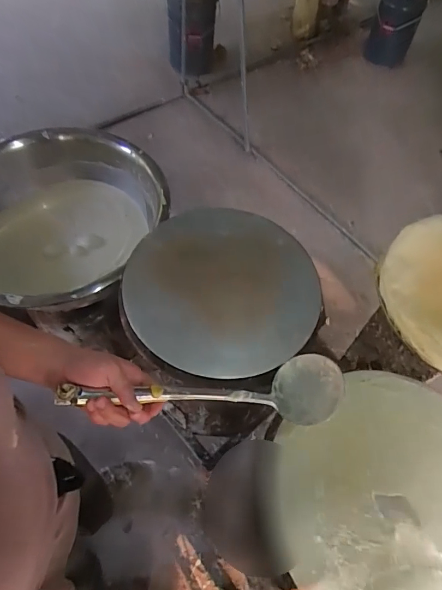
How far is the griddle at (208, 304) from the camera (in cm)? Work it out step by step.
Opposite edges: (120, 293), (321, 293)
Physical size: about 41.4 cm
Apparent size = 321 - 120 = 201 px
Focal length: about 410 px
Distance = focal length * physical size / apparent size = 410 * 41.4 / 201 = 84.4 cm
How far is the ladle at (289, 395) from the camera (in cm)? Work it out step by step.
Opposite edges: (56, 390), (344, 388)
Physical size: about 35.5 cm
Apparent size = sqrt((344 - 56)^2 + (390 - 388)^2) = 288 px
Distance = focal length * physical size / apparent size = 410 * 35.5 / 288 = 50.5 cm
